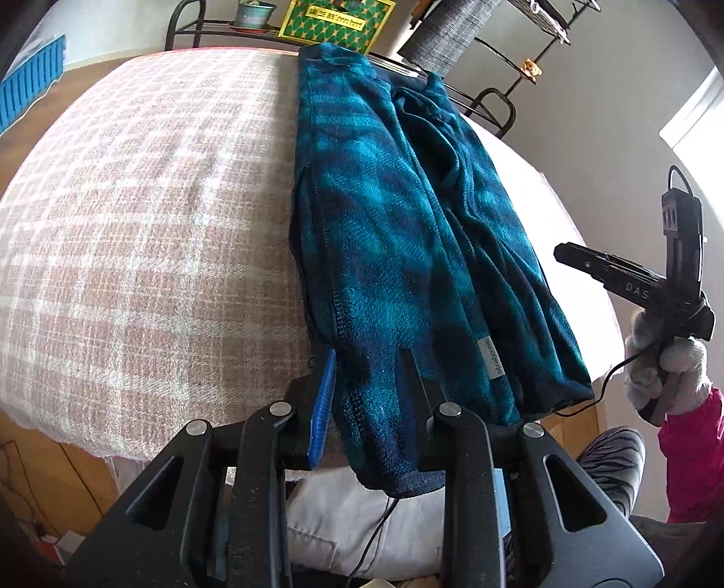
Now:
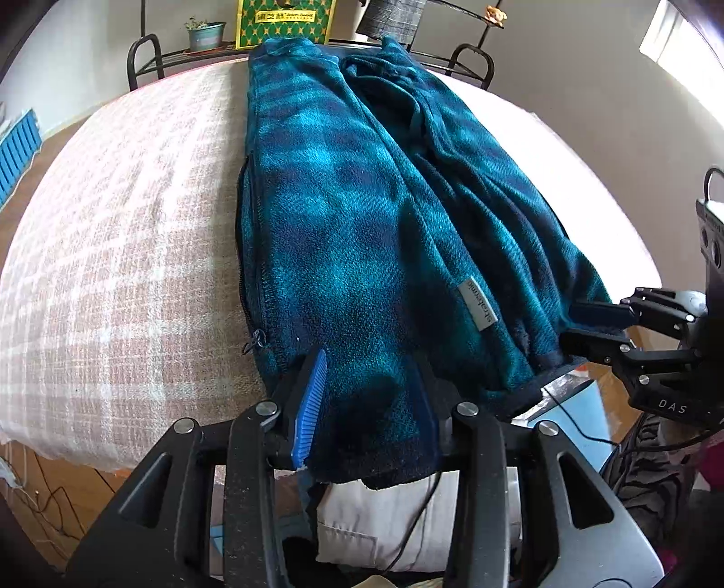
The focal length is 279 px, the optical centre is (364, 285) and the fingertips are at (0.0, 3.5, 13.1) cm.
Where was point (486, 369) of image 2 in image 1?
[491, 409]
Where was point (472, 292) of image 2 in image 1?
[488, 348]
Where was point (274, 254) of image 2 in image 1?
[346, 275]
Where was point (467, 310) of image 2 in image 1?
[483, 362]
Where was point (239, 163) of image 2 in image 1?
[286, 171]
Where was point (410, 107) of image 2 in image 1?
[450, 160]
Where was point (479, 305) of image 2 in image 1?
[492, 360]
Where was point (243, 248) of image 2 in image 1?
[304, 262]
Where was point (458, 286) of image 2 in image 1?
[477, 341]
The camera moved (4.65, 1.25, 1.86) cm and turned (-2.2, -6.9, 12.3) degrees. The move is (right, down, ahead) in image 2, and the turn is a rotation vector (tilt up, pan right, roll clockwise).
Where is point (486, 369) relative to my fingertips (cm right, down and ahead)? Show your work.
In image 1: (491, 409)
Lens distortion: too large to triangulate
Estimated depth: about 12.0 cm
Right of the camera: about 5.8 cm
Down from the camera: about 4.0 cm
From the fingertips = (right, down, depth) - fingertips = (5.8, 4.0, 12.0) - (0.0, 3.5, 13.1) = (5.8, 0.5, -1.1) cm
Between the fingers? no
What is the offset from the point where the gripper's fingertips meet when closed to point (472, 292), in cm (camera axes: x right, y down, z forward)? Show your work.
In image 1: (488, 348)
Lens distortion: too large to triangulate
Estimated depth: about 13.6 cm
Right of the camera: about 5.5 cm
Down from the camera: about 0.4 cm
From the fingertips = (right, down, depth) - fingertips = (5.5, 0.4, 13.6) - (0.0, 3.5, 13.1) = (5.5, -3.1, 0.5) cm
Between the fingers? no
